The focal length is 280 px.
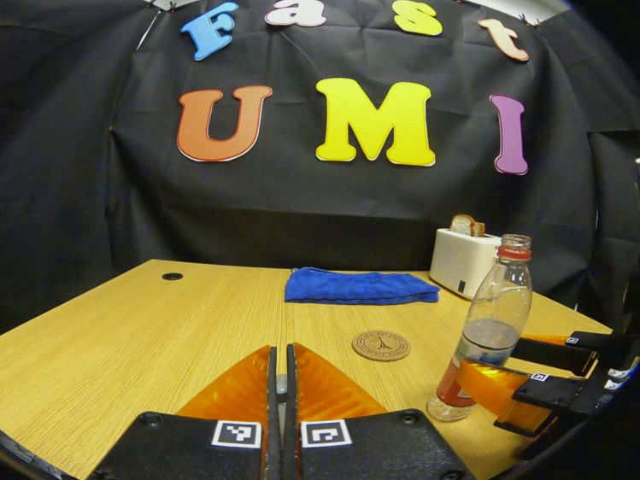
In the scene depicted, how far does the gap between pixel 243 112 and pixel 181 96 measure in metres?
0.250

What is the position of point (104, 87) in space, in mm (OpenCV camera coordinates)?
(-743, -631, 594)

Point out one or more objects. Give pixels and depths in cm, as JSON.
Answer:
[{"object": "round coaster", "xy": [381, 345], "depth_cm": 37.3}, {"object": "folded blue cloth", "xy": [360, 286], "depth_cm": 56.4}]

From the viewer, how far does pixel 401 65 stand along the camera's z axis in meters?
0.669

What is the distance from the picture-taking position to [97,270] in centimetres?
67.2

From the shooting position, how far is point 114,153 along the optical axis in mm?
690

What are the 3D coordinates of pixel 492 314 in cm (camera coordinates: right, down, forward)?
(13.8, 6.6, 17.7)

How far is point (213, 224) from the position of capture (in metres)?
0.723

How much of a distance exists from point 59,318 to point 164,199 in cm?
52.8

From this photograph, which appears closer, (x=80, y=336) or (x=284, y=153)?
(x=80, y=336)

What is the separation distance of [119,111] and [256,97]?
0.534m

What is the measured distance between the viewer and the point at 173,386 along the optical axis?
231 millimetres

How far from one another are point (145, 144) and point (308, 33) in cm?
70.0

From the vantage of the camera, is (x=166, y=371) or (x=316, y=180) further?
(x=316, y=180)

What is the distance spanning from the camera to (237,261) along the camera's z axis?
74.3cm

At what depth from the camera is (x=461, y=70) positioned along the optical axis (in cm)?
65.3

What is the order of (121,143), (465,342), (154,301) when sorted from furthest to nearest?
(121,143) > (154,301) > (465,342)

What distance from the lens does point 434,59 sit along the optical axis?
65.8 centimetres
